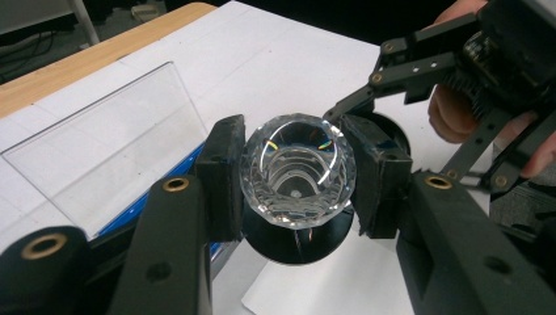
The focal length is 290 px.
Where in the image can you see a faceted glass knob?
[298, 168]

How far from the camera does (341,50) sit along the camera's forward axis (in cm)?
47.0

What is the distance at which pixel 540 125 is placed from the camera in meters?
0.14

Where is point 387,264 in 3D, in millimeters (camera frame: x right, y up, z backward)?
(90, -88, -235)

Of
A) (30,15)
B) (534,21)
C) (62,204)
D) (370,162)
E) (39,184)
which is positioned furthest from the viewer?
(30,15)

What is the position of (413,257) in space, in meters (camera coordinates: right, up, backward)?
(0.036, -0.026, -0.075)

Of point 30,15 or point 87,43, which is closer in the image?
point 30,15

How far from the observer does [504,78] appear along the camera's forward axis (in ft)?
0.50

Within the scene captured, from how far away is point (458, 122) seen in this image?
0.19 metres

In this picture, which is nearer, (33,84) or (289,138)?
(289,138)

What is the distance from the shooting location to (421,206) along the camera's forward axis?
72 mm

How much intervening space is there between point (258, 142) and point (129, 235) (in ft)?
0.15

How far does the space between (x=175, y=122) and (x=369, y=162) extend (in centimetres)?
22.2

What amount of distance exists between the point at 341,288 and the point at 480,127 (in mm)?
148

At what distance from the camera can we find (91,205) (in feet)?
0.82

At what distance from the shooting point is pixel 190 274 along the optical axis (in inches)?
2.05

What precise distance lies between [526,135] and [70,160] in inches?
11.13

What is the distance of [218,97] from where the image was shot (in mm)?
366
